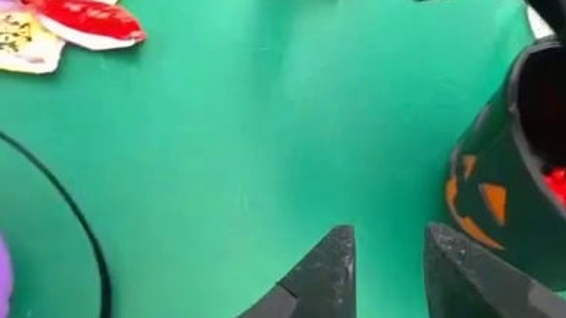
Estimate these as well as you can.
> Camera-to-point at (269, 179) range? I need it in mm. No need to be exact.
373
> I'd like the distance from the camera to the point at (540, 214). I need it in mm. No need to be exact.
258
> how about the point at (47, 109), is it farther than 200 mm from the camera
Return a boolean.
true
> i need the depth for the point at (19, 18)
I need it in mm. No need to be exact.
393
